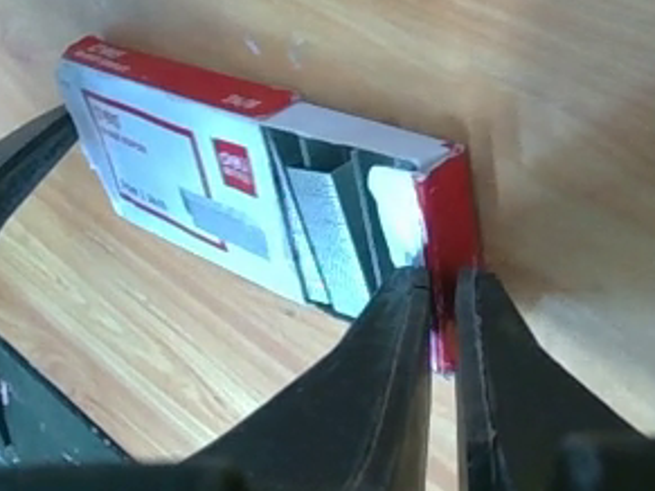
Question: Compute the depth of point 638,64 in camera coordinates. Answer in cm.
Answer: 11.1

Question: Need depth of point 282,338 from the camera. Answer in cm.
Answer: 22.3

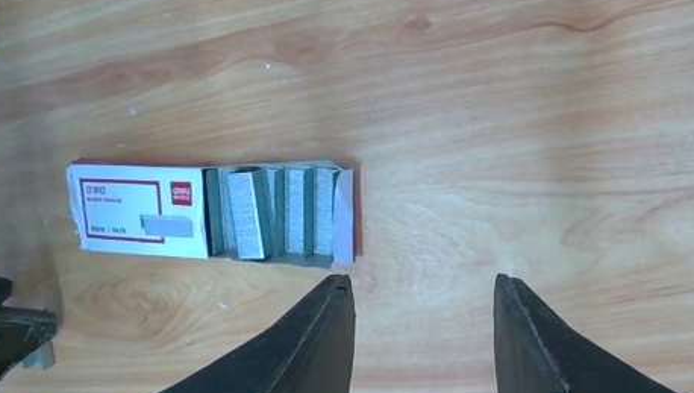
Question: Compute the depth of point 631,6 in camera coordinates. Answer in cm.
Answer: 20.9

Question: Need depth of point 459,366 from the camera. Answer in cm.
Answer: 25.5

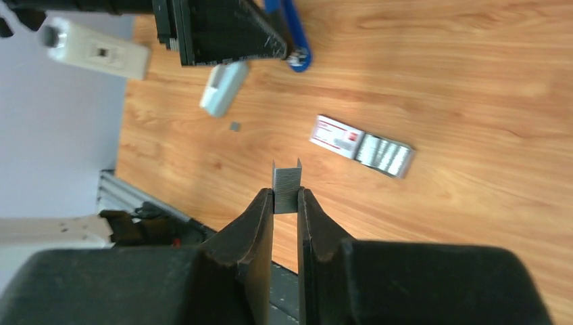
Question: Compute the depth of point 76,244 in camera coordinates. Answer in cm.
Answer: 40.6

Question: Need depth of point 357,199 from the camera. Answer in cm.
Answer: 38.0

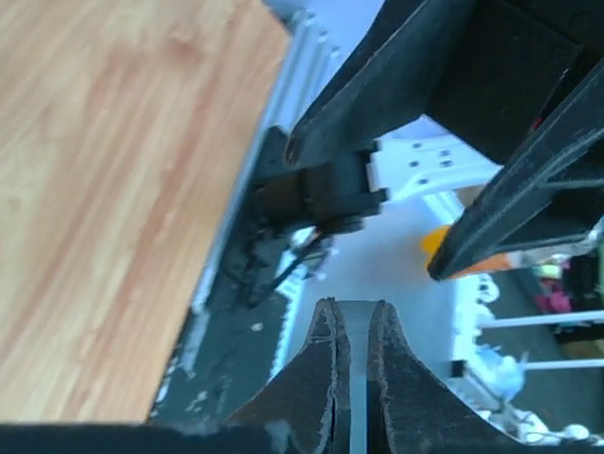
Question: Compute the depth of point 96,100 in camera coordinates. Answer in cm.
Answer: 51.1

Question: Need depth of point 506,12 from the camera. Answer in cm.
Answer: 18.5

